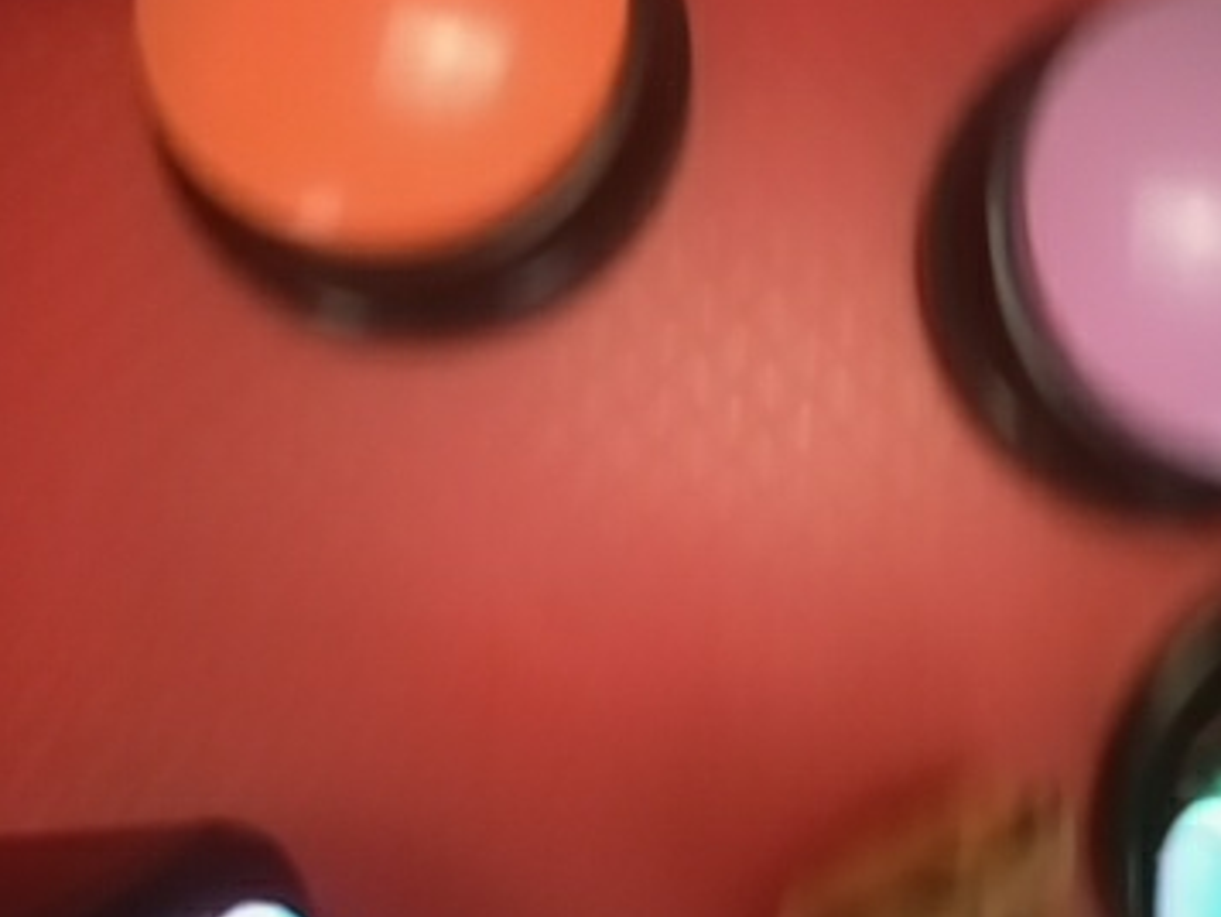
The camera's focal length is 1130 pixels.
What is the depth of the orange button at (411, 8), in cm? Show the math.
True span: about 6.7 cm
Edge pixels: (138, 8), (627, 8)
Span in pixels = 627 - 138 = 489 px
Distance = focal length * true span / span in pixels = 1130 * 6.7 / 489 = 15.5 cm
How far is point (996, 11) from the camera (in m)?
0.185
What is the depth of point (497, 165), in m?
0.150
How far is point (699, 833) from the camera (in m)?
0.175
